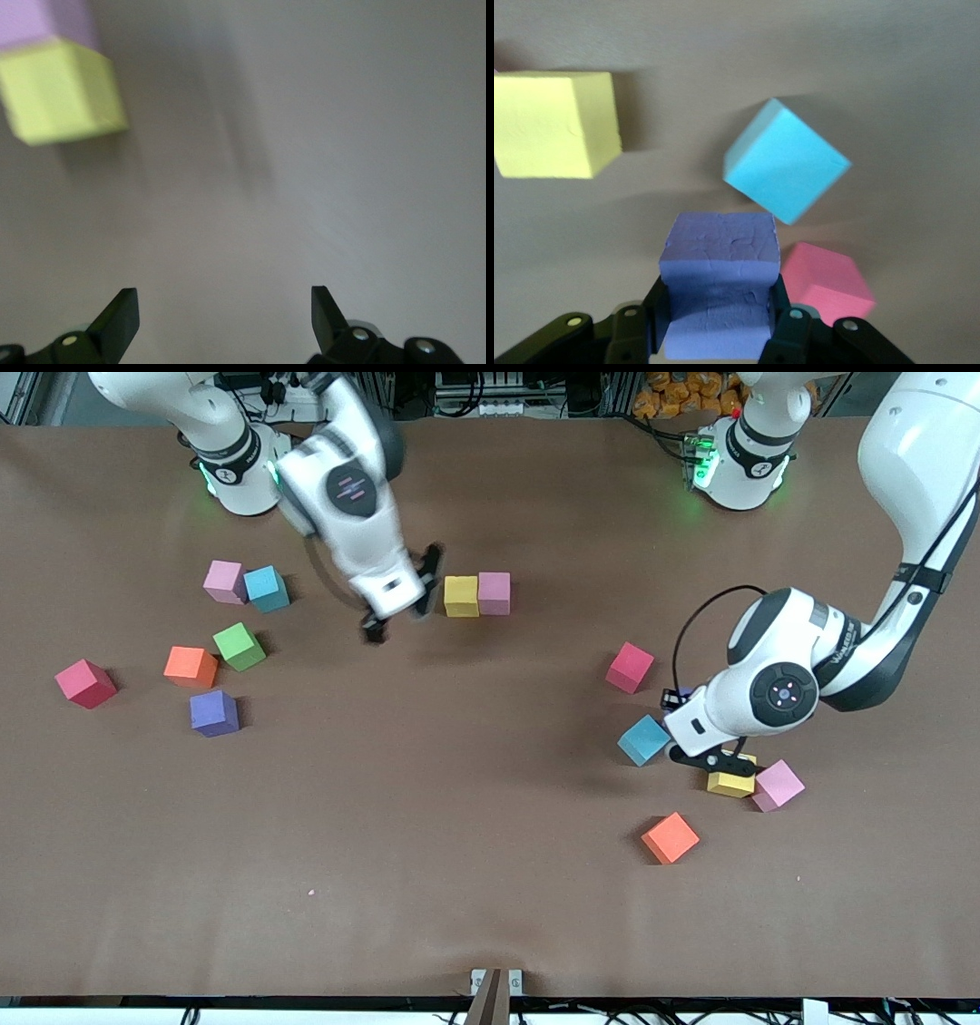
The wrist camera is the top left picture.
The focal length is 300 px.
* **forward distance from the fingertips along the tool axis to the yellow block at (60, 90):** 6.5 cm
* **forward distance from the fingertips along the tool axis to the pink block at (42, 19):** 6.0 cm
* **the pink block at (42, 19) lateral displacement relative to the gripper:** 12.9 cm left
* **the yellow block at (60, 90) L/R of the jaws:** left
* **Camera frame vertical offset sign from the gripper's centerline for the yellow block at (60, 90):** up
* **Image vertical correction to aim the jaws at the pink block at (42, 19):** up
